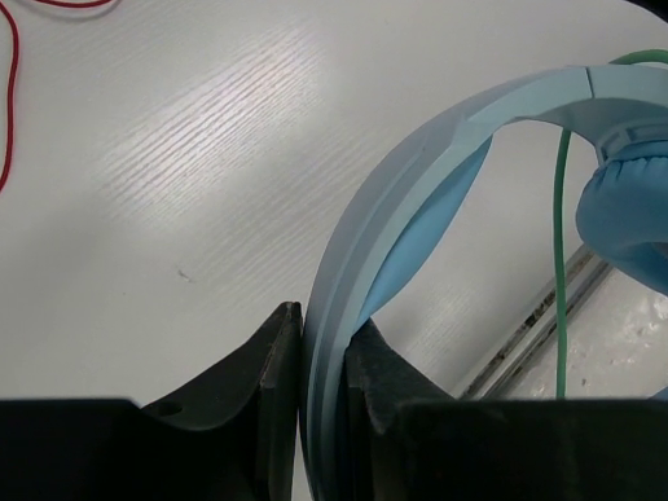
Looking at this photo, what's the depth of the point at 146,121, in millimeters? The camera is 339 millimeters from the point at 146,121.
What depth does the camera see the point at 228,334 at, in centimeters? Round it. The depth is 33 centimeters.
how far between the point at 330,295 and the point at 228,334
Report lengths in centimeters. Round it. About 23 centimeters apart.
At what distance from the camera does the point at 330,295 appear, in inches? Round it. Roughly 5 inches.
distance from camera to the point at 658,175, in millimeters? It's 143 millimeters away.
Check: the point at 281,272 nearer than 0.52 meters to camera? Yes
